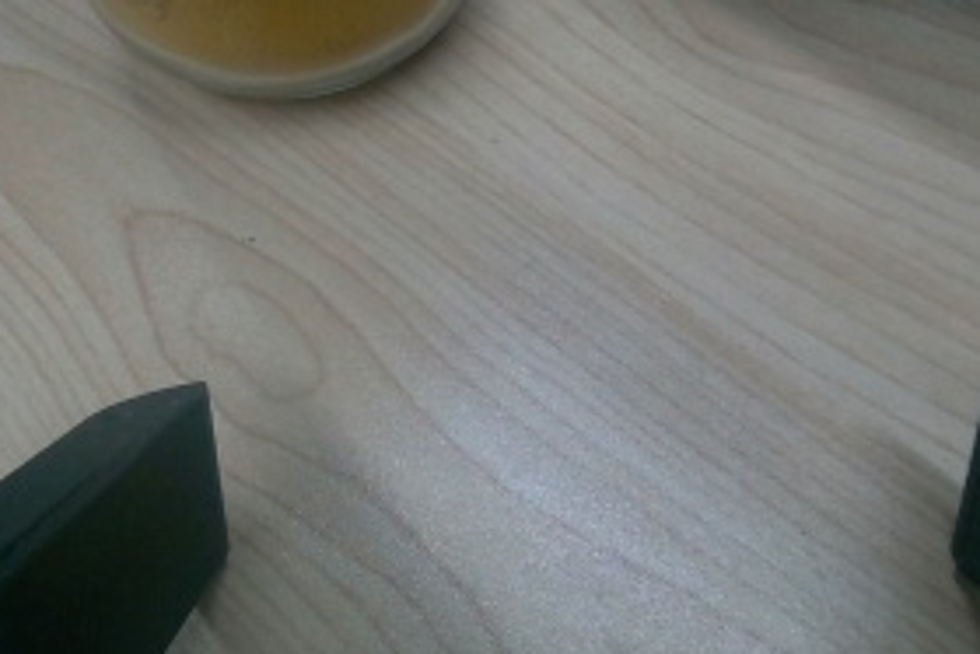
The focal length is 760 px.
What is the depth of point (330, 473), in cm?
9.1
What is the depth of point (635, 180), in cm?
11.1
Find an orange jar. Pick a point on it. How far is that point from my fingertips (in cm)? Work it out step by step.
Where the fingertips would meet: at (580, 405), depth ≈ 11.2 cm
Orange jar: at (278, 19), depth ≈ 10.1 cm
Forward = object depth - fingertip depth = 10.1 - 11.2 = -1.1 cm
Right of the fingertips ≈ -4.1 cm
Down from the fingertips ≈ -5.2 cm
Distance = √(forward² + right² + down²) = √((-1.1)² + (-4.1)² + (-5.2)²) = 6.7 cm
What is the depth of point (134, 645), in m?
0.063
